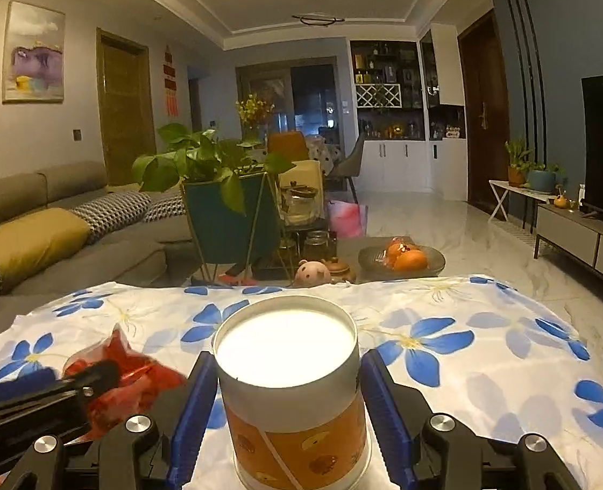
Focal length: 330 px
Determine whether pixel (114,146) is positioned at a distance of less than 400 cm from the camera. yes
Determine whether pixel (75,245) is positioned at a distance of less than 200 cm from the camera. yes
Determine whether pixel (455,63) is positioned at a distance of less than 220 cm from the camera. no
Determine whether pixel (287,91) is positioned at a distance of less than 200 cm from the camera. no
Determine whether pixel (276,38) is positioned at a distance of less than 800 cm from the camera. yes
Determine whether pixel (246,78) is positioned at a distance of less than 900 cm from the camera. yes
